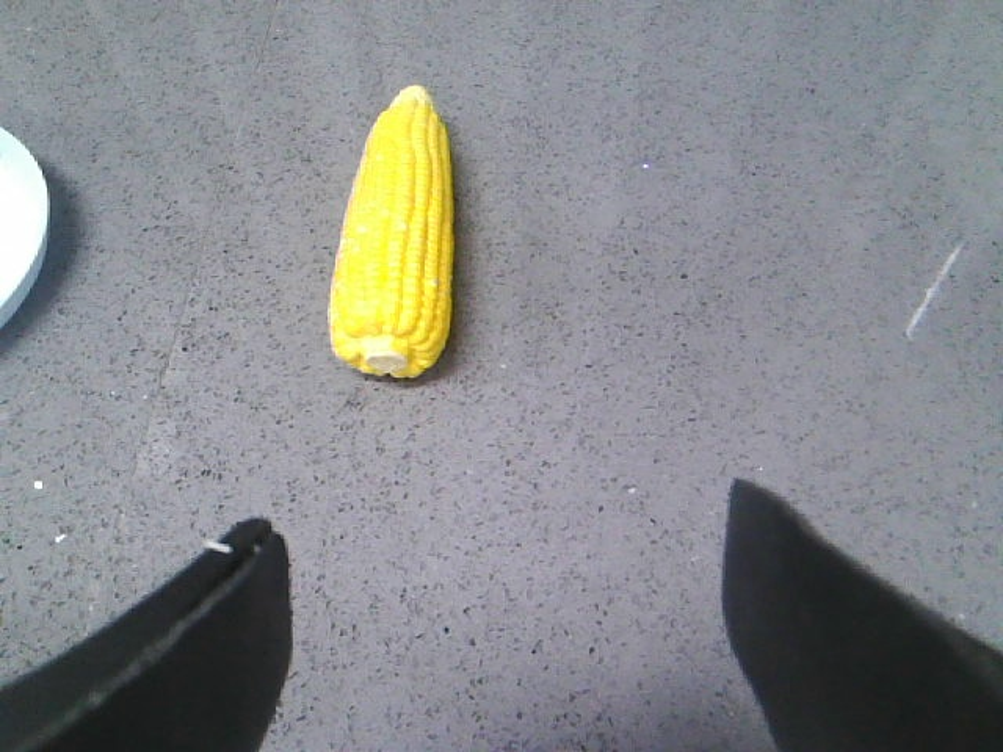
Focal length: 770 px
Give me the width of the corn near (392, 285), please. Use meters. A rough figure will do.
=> 0.05 meters
